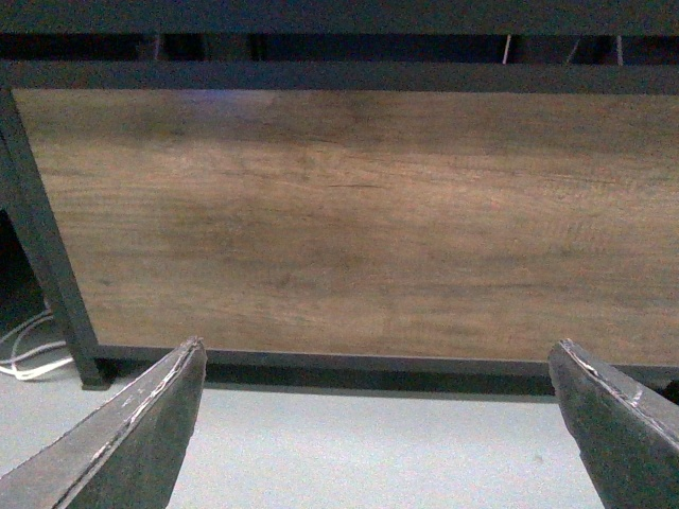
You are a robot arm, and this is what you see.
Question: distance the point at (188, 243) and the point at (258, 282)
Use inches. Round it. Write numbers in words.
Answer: Four inches

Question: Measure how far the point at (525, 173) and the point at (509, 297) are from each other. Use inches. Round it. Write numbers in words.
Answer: Seven inches

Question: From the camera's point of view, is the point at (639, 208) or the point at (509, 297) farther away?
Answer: The point at (509, 297)

